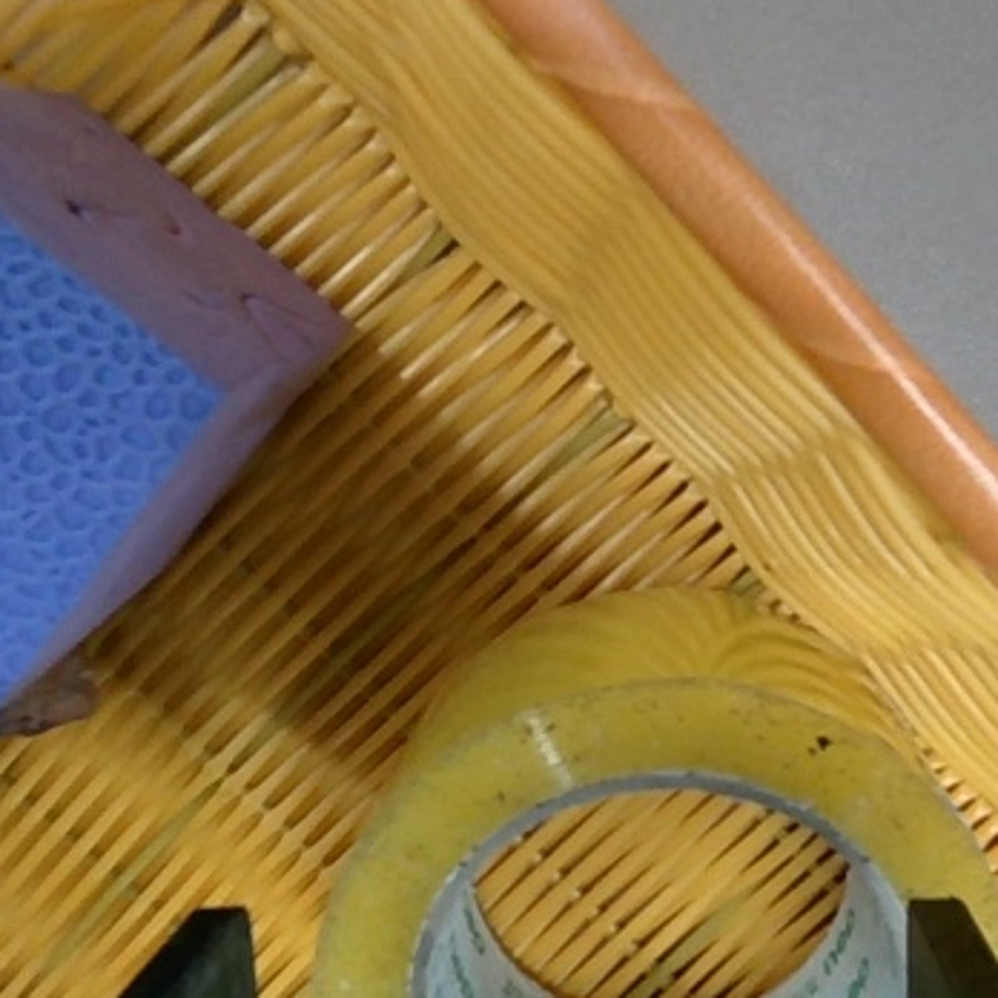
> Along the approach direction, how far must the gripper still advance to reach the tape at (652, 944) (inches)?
Around 2.2 in to go.
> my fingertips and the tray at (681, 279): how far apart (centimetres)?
The tray at (681, 279) is 9.3 cm away.
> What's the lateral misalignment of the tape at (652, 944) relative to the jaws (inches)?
Something like 0.4 in to the right.
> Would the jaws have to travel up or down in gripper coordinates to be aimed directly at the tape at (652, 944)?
You'd move down.
